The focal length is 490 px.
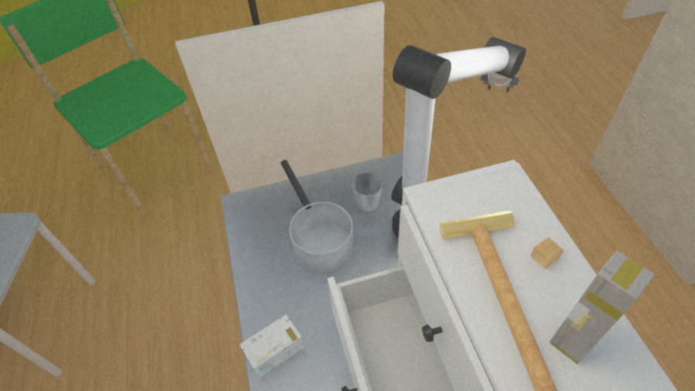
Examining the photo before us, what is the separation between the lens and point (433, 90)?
938 mm

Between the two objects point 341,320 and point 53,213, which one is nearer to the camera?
point 341,320

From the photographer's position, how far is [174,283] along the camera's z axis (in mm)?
2033

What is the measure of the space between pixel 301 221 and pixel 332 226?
9.7cm

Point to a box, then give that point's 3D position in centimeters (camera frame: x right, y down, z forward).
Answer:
(272, 345), at (-17.4, 34.9, 113.2)

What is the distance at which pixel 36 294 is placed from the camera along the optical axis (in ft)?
6.662

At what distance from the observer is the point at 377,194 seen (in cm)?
137.9

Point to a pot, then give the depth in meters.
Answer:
(319, 231), 1.402 meters

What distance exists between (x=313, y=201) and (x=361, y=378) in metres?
0.739

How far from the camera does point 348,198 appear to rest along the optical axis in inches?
58.24

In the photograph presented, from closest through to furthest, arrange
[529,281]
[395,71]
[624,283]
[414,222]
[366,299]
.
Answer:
[624,283] < [529,281] < [414,222] < [395,71] < [366,299]

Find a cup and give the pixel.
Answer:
(367, 187)

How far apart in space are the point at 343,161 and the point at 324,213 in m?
0.655

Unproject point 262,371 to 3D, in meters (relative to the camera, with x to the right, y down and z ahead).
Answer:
(-0.199, 0.411, 1.137)

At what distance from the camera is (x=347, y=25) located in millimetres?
1539

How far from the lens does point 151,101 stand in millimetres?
2063

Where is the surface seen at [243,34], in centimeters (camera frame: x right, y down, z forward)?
(-31.2, -48.4, 146.4)

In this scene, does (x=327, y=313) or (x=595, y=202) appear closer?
(x=327, y=313)

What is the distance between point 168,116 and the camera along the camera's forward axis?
2690 millimetres

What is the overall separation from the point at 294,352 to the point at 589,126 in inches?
80.27
